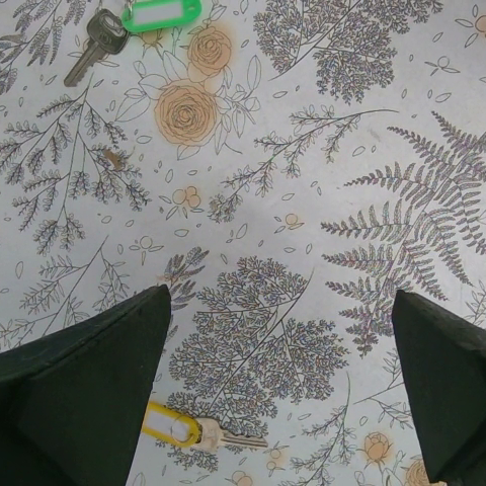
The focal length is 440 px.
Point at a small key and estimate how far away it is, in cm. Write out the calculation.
Location: (215, 437)
Edges: (201, 433), (261, 448)
Apparent span = √((261 - 201)² + (448 - 433)²) = 62 px
True span ≈ 4.2 cm
Distance = focal length × true span / apparent span = 440 × 4.2 / 62 = 29.8 cm
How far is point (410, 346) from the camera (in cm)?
13.0
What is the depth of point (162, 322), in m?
0.149
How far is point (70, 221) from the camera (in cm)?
28.1
